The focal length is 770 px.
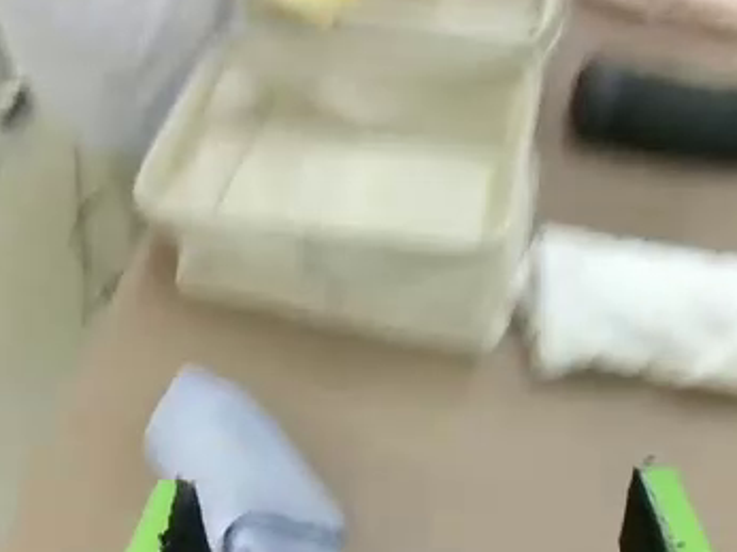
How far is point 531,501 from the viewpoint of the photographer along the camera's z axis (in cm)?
53.7

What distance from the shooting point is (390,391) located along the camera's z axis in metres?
0.59

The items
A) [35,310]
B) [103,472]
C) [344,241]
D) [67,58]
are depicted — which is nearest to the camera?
[344,241]

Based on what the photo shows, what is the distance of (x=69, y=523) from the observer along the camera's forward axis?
54.2cm

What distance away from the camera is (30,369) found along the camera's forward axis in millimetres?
1548

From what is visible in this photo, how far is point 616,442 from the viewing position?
0.56 metres

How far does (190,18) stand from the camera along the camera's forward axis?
78.0 centimetres

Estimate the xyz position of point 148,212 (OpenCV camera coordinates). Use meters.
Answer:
(-0.162, -0.047, 0.552)

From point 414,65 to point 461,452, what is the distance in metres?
0.32

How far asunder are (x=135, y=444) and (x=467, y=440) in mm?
256

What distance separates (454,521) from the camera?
20.98 inches

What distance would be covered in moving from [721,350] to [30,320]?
149.3 centimetres

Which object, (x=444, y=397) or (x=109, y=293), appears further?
(x=109, y=293)

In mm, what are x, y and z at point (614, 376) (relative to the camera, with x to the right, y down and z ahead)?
(194, 79, 586)

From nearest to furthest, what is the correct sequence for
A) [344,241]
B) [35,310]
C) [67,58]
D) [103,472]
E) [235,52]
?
[344,241] → [103,472] → [235,52] → [67,58] → [35,310]

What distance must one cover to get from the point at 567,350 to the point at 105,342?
1.223 feet

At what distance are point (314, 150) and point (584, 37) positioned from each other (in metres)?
0.34

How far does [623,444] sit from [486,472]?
10.8 cm

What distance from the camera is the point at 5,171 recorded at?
73.61 inches

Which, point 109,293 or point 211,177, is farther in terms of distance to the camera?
point 109,293

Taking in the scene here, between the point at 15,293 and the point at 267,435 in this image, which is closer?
the point at 267,435

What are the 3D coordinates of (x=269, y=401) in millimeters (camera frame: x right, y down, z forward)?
(-77, 97, 588)

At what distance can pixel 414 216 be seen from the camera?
669mm
